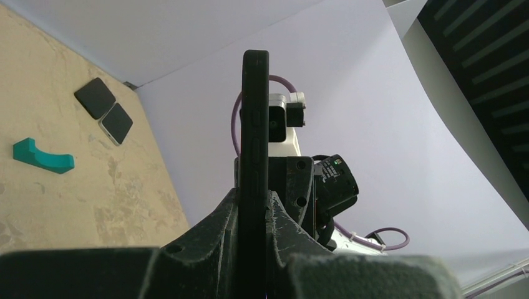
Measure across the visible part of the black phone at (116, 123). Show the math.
Real size ~ 6.8 cm
Endpoints: (107, 112), (126, 134)
Size in pixels = sqrt((126 - 107)**2 + (134 - 112)**2) = 29 px
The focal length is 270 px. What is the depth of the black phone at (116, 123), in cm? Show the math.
Distance = focal length * real size / size in pixels = 270 * 6.8 / 29 = 63.3 cm
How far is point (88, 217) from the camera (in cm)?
44.7
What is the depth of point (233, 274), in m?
0.097
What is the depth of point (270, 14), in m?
0.881
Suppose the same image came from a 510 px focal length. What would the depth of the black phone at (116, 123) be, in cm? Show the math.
Distance = focal length * real size / size in pixels = 510 * 6.8 / 29 = 119.6 cm
